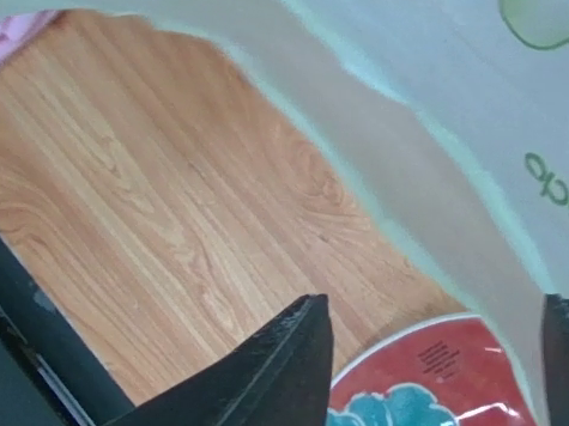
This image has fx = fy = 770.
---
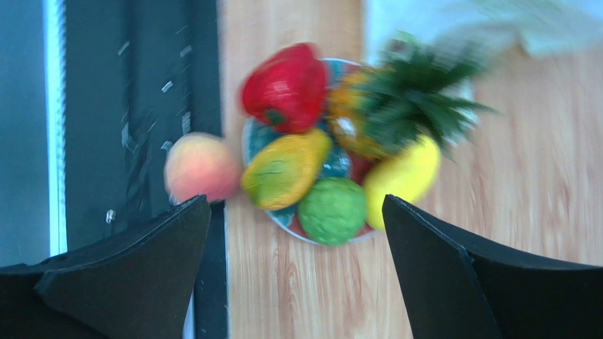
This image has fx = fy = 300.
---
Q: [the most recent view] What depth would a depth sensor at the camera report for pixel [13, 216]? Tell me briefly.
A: Seen from the camera, pixel [13, 216] lies at a depth of 28.1 cm.
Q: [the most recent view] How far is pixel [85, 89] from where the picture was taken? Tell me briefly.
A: The distance from the camera to pixel [85, 89] is 29.9 cm.
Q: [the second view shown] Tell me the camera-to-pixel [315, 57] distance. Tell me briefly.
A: Measured from the camera, pixel [315, 57] is 29.7 cm away.
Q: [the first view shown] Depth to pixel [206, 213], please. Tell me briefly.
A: The depth of pixel [206, 213] is 44.3 cm.
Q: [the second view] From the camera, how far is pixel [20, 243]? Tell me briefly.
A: In camera coordinates, pixel [20, 243] has a depth of 28.3 cm.
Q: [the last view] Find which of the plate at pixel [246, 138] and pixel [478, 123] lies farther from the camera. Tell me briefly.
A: Depth comparison of the plate at pixel [246, 138] and pixel [478, 123]: the farther is pixel [478, 123].
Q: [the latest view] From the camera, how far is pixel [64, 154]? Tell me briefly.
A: The z-distance from the camera to pixel [64, 154] is 29.3 cm.
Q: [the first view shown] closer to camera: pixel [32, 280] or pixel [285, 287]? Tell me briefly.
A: Of pixel [32, 280] and pixel [285, 287], the one in front from the camera's view is pixel [285, 287].
